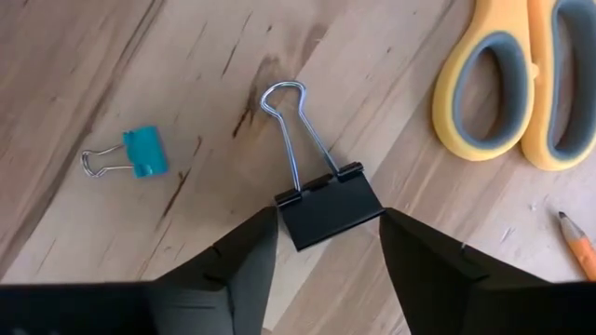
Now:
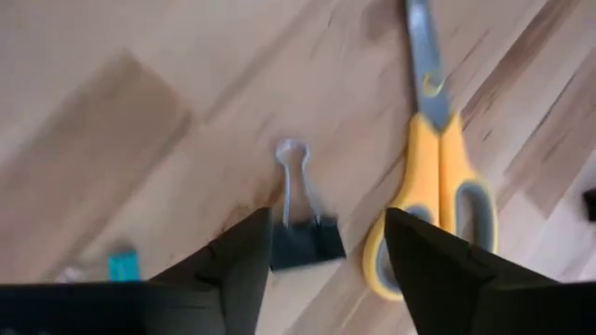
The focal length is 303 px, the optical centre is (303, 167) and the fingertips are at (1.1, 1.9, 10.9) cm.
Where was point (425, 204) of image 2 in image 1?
[508, 32]
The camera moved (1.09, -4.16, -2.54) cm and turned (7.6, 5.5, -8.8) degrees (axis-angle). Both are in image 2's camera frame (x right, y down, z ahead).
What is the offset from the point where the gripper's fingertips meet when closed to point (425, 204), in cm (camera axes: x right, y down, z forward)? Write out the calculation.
Match in image 1: (508, 32)
Lens distortion: small
With the camera's turn undone = (508, 32) rotated by (-7.6, -5.5, 8.8) degrees = (474, 111)
Shift in y = 111 - 204 = -93 px
Pixels from centre = 111 - 167 = -56 px
Depth = (focal length × move down - pixels from centre × move ahead) / shift = (303 × (-4.16) - (-56) × (-2.54)) / (-93) = (-1260.48 - 142.24) / (-93) = -1402.72 / (-93) = 15.1 cm
Right of the camera = (x - centre x) × depth / focal length = (425 - 303) × 15.1 / 303 = 6.1 cm
Down from the camera = (y - centre y) × depth / focal length = (204 - 167) × 15.1 / 303 = 1.8 cm
Offset = (right, down, depth) - fingertips = (6.1, 1.8, 15.1) - (1.1, 1.9, 10.9) = (5.0, -0.1, 4.2) cm
Would the fingertips close on that exact spot? no
